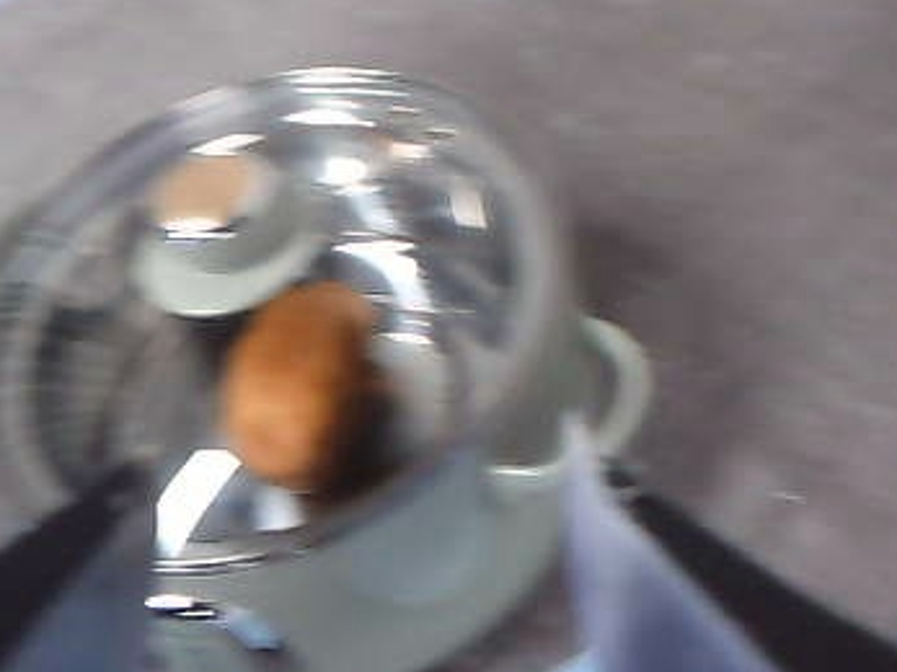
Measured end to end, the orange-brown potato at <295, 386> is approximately 86 millimetres.
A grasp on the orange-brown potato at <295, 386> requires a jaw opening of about 58 millimetres.
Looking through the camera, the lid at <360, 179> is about 521 millimetres away.
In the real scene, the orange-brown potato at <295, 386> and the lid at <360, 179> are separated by 109 millimetres, point to point.
